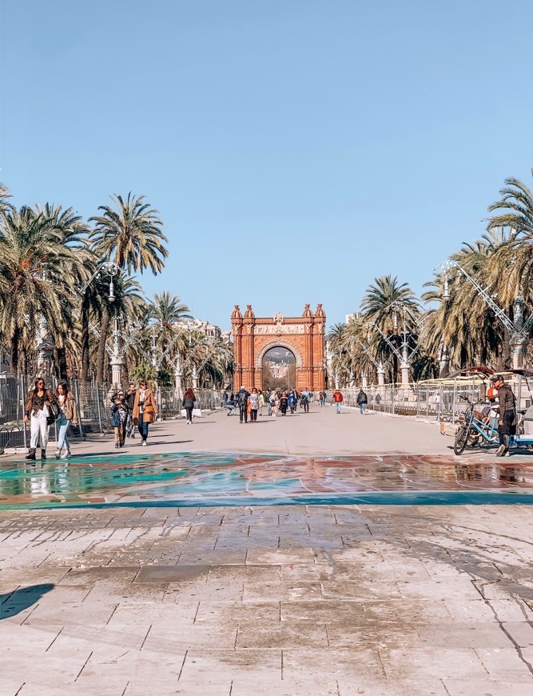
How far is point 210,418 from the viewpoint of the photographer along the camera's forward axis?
4438 cm

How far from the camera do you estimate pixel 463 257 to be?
4169 centimetres

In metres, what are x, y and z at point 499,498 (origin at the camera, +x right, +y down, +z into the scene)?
(2.91, 1.87, 9.86)

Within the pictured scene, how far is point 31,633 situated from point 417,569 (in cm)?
290

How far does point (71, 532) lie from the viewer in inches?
301

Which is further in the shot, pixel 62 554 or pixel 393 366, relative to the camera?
pixel 393 366

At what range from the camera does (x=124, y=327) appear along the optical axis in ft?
191

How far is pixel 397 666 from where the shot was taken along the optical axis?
4.07 meters

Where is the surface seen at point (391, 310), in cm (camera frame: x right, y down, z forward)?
(996, -295, 6281)

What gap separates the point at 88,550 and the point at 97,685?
308cm

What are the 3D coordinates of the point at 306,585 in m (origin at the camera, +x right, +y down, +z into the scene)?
(0.28, 1.69, 5.63)

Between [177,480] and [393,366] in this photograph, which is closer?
[177,480]

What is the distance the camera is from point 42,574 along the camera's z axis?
604 cm

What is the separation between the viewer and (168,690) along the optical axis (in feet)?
12.5

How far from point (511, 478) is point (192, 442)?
1055 cm

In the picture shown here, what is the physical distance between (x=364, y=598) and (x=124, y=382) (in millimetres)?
42614

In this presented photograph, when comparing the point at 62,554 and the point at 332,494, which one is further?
the point at 332,494

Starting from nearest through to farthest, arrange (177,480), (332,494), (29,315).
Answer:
1. (332,494)
2. (177,480)
3. (29,315)

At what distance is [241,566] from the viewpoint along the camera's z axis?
623 cm

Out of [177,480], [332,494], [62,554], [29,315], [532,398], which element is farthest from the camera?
[29,315]

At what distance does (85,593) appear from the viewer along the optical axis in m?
5.51

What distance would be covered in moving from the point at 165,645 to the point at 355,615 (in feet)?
4.02

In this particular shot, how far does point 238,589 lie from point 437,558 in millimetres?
1797
